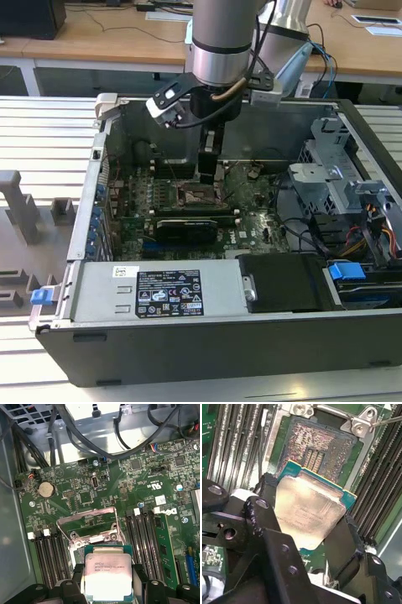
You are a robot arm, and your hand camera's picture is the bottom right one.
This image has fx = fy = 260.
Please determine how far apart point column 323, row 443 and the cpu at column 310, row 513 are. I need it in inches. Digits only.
2.9
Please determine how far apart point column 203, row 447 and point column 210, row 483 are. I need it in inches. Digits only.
3.3
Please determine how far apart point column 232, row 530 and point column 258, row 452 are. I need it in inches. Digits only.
4.3
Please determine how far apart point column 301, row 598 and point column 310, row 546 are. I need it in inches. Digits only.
3.6
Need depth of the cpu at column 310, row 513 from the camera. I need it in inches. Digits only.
5.7
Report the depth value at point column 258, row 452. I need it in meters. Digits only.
0.200
